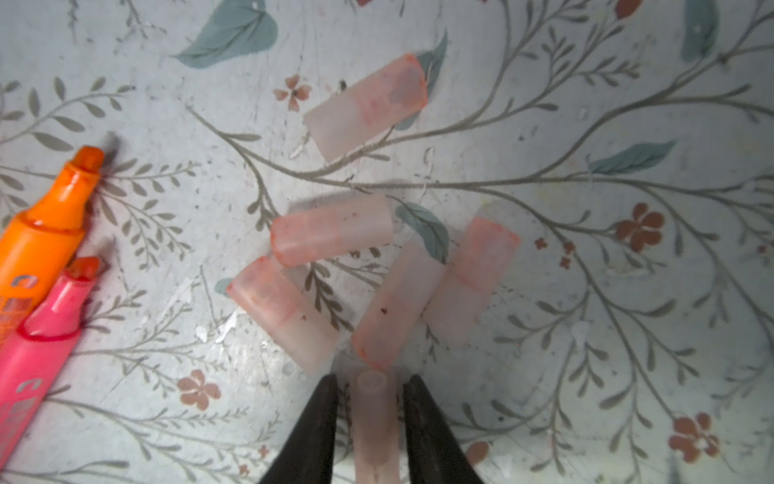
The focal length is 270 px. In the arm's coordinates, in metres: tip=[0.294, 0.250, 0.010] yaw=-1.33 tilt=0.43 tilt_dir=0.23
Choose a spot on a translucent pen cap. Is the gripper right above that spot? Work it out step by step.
Translucent pen cap: pixel (262, 289)
Going straight down, the gripper lands at: (376, 392)
Gap right in the image ≈ -0.034 m
Gap up in the image ≈ 0.036 m
Image right, in the arm's axes = (cos(yaw), sin(yaw)) = (cos(-1.33), sin(-1.33)) = (0.238, -0.971)
Image up, in the arm's axes = (-sin(yaw), cos(yaw)) = (0.971, 0.238)
Move = gap right × image right + gap up × image up = -0.034 × (0.238, -0.971) + 0.036 × (0.971, 0.238) = (0.027, 0.042) m
New position = tip + move = (0.294, 0.250) + (0.027, 0.042) = (0.321, 0.292) m
Length of the move = √(0.027² + 0.042²) = 0.050 m
Lined up (within 0.02 m)? 0.050 ≥ 0.02, so no
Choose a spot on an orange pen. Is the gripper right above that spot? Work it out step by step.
Orange pen: pixel (55, 239)
Going straight down, the gripper lands at: (376, 392)
Gap right in the image ≈ -0.098 m
Gap up in the image ≈ 0.049 m
Image right, in the arm's axes = (cos(yaw), sin(yaw)) = (cos(-1.33), sin(-1.33)) = (0.238, -0.971)
Image up, in the arm's axes = (-sin(yaw), cos(yaw)) = (0.971, 0.238)
Move = gap right × image right + gap up × image up = -0.098 × (0.238, -0.971) + 0.049 × (0.971, 0.238) = (0.024, 0.107) m
New position = tip + move = (0.294, 0.250) + (0.024, 0.107) = (0.318, 0.357) m
Length of the move = √(0.024² + 0.107²) = 0.110 m
Lined up (within 0.02 m)? 0.110 ≥ 0.02, so no
